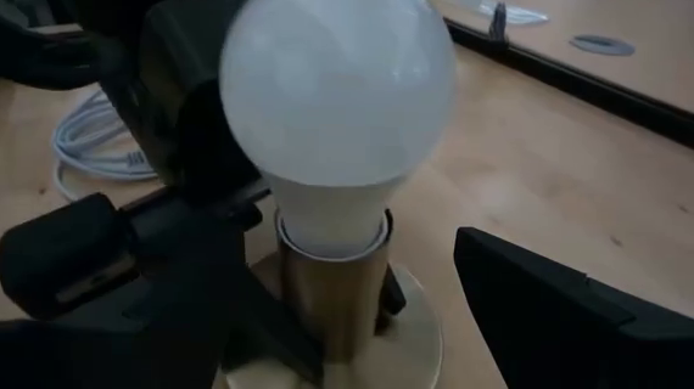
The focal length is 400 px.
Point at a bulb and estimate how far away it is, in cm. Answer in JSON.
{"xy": [337, 60], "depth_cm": 8.6}
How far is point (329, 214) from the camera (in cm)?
10.8
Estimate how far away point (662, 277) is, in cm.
21.3
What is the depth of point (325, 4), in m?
0.087
